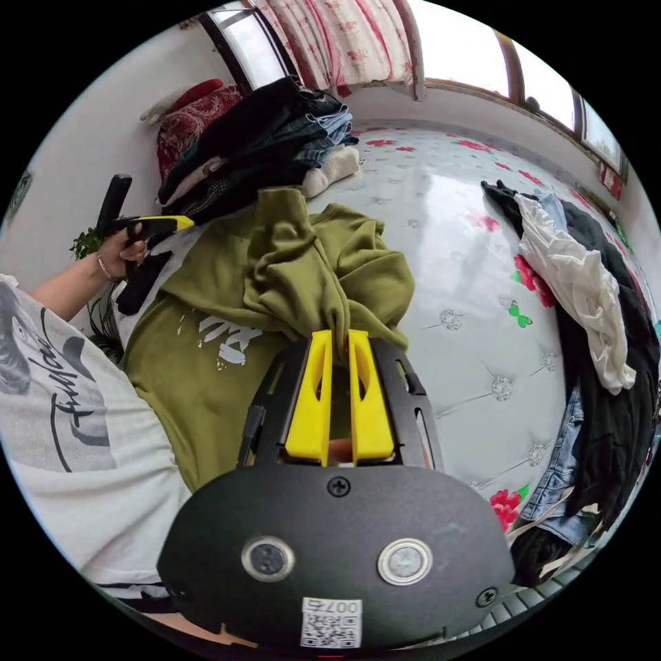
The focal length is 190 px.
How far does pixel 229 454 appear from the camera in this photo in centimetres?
28.6

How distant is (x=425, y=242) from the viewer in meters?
0.399

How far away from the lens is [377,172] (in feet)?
2.002

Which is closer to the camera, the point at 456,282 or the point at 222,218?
the point at 456,282

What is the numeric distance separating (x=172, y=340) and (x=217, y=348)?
0.215 m

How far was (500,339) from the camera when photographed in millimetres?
275

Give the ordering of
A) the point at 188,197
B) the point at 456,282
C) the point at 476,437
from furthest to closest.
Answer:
the point at 188,197 > the point at 456,282 > the point at 476,437

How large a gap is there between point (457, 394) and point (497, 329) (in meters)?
0.156

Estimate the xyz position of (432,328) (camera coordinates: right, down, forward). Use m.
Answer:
(0.181, -0.015, 0.314)

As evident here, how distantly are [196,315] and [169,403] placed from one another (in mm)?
250

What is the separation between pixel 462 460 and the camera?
218 millimetres

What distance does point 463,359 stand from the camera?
0.281m

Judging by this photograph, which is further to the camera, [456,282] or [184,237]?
[184,237]

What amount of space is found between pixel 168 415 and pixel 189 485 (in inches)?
7.18

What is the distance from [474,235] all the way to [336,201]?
43.7 centimetres

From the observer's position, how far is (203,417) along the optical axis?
0.330 meters

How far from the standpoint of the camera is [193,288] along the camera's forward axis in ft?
1.620

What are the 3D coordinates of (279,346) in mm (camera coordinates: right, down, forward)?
(-97, 18, 357)

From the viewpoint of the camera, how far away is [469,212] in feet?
1.380

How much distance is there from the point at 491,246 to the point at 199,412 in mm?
793

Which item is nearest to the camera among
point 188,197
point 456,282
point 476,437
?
point 476,437

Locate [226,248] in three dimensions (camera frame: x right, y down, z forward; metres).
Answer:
(-0.340, -0.288, 0.544)

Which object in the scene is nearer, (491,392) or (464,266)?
(491,392)
